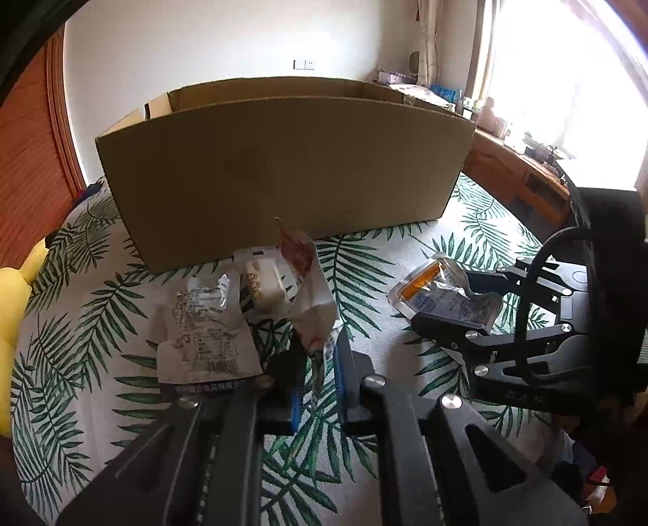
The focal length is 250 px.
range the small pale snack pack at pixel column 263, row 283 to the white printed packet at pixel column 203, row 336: 5.3 cm
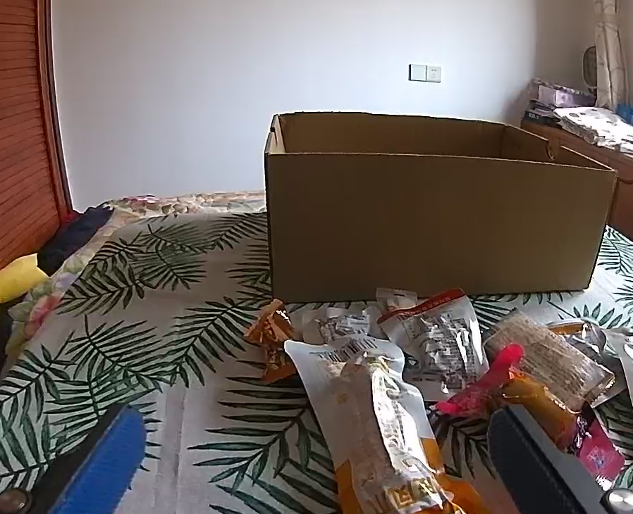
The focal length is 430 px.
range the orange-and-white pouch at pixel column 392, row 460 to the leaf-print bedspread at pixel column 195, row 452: 10.4 cm
